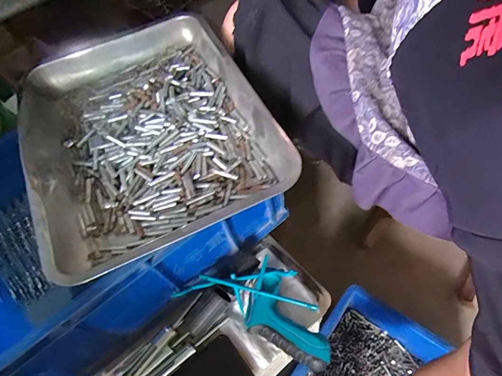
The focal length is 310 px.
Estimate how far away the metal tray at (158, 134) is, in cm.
37.1
